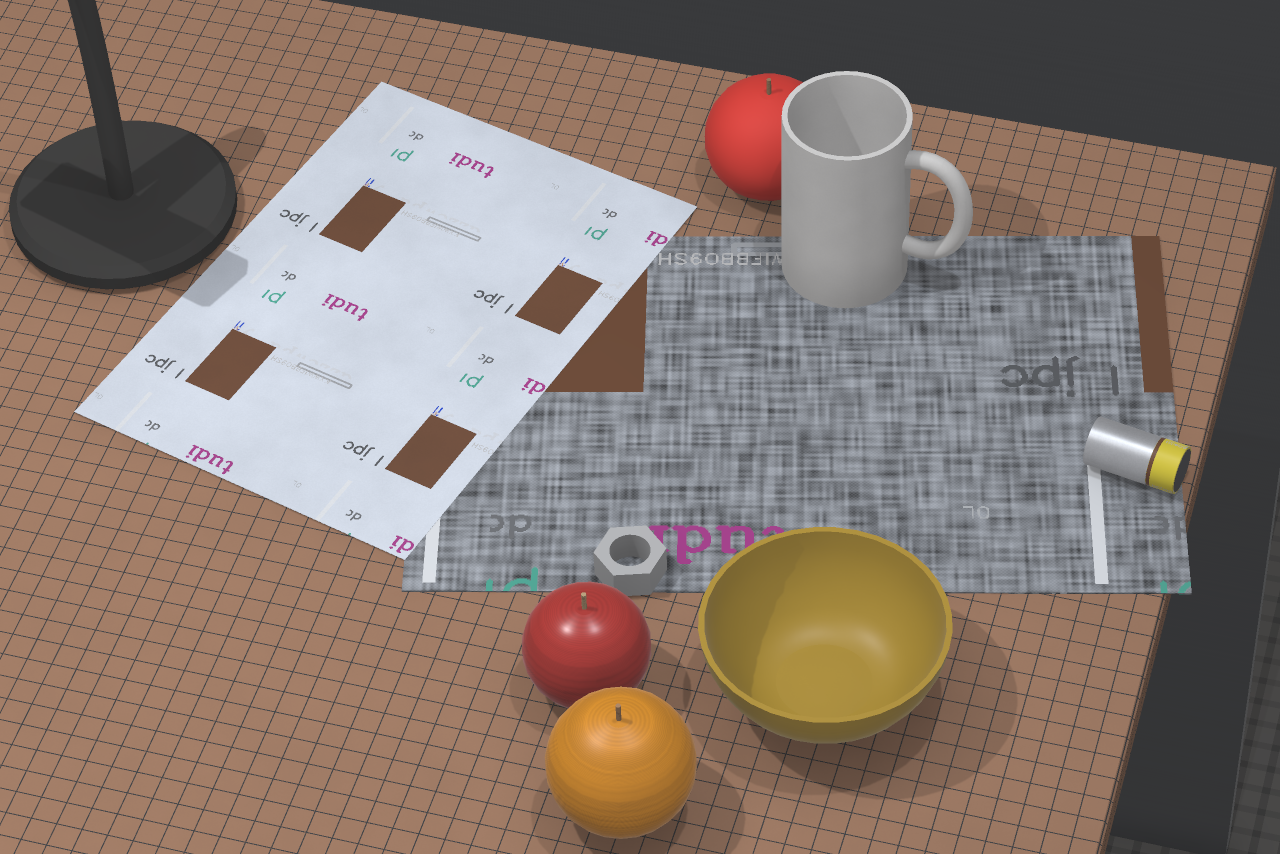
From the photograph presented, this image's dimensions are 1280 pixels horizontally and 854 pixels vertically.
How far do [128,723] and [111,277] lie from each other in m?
0.30

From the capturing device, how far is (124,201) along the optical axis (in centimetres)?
218.0

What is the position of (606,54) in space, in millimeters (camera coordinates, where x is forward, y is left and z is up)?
(2279, 19, 215)

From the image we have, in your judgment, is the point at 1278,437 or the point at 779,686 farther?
the point at 1278,437

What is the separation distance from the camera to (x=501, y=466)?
81.19 inches

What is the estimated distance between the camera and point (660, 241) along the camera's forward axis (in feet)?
7.13

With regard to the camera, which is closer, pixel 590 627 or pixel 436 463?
pixel 590 627

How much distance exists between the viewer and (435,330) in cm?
213.0

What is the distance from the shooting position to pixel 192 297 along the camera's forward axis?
2.15 metres

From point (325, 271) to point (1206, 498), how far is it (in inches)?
31.96

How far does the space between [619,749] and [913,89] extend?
792 mm

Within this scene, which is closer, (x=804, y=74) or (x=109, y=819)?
(x=109, y=819)

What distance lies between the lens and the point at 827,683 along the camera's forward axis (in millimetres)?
1955

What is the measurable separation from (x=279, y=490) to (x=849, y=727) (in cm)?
35.2

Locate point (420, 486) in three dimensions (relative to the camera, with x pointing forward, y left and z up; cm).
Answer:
(205.4, 11.4, -3.1)

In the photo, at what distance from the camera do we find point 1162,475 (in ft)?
6.63

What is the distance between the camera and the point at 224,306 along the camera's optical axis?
2.15 meters
